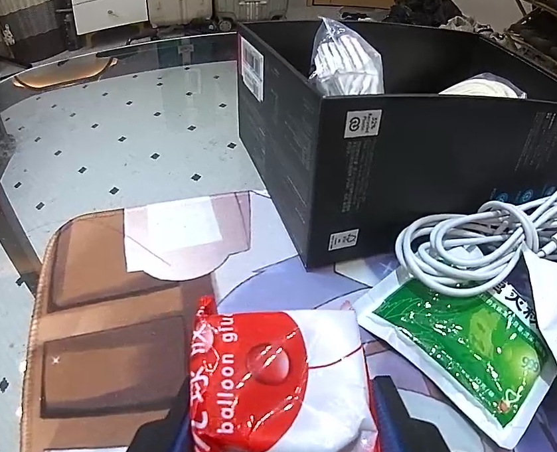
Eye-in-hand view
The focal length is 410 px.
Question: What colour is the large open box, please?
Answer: Black

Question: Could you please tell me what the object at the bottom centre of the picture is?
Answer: A red and white packet

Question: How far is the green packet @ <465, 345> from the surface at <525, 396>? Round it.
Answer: 3 cm

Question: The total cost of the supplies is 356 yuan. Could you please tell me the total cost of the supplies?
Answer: The total cost of the supplies is 356 yuan.

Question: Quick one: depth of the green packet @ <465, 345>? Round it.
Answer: 13 cm

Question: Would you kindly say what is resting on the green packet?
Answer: A coiled cable is resting partly on the green packet.

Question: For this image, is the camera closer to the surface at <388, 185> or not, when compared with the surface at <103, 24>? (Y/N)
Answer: Y

